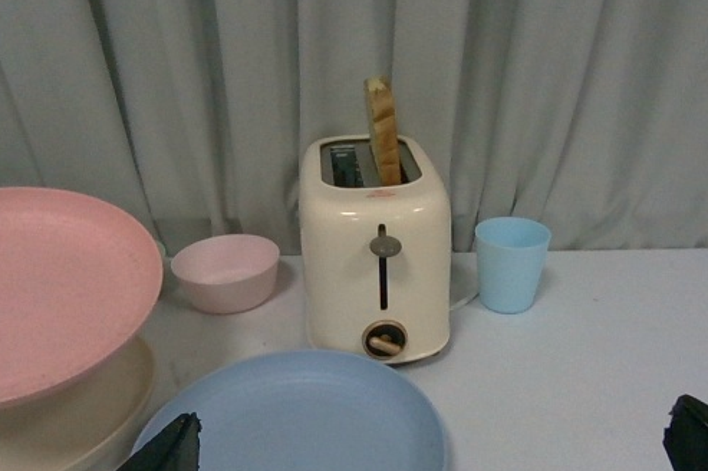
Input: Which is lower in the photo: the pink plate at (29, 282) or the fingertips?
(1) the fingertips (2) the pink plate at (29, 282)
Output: 1
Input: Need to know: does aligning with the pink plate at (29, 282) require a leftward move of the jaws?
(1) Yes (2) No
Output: 1
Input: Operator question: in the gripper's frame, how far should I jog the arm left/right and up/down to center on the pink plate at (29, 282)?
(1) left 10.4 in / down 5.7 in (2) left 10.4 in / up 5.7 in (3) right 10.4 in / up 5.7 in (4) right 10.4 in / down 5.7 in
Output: 1
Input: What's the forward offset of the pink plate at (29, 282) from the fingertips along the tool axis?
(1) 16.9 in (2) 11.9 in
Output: 2
